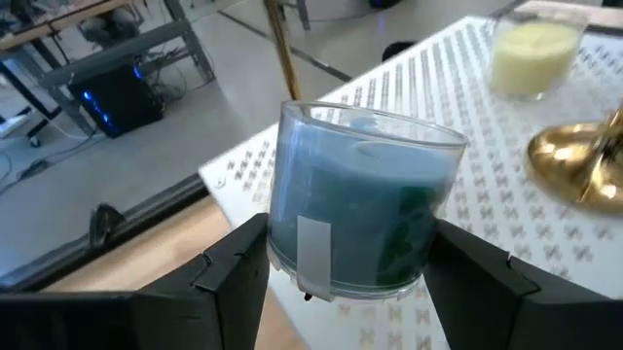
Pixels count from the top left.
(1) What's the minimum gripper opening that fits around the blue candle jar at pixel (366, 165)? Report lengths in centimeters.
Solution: Around 4.1 centimeters.
